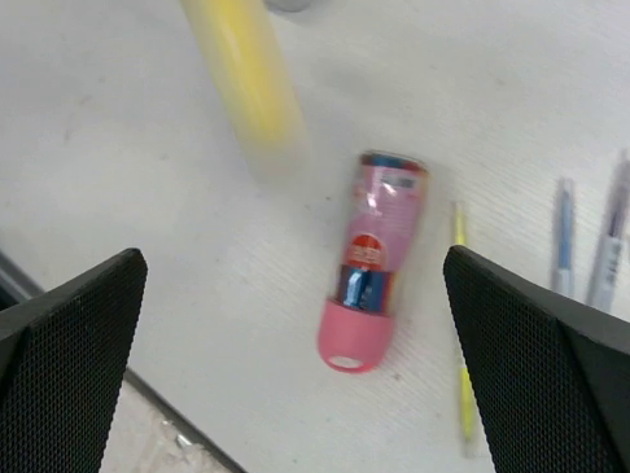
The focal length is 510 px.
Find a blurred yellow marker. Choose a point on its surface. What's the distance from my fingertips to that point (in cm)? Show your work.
Where the fingertips would meet: at (294, 251), depth ≈ 14.9 cm
Blurred yellow marker: at (233, 47), depth ≈ 15.2 cm
Ahead = object depth - fingertip depth = 15.2 - 14.9 = 0.3 cm
Right of the fingertips ≈ -1.8 cm
Down from the fingertips ≈ -6.0 cm
Distance = √(ahead² + right² + down²) = √(0.3² + (-1.8)² + (-6.0)²) = 6.3 cm
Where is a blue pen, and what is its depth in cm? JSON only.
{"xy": [563, 237], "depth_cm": 29.8}
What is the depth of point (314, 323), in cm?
33.9
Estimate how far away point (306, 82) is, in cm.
36.2
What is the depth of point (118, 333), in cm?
13.0
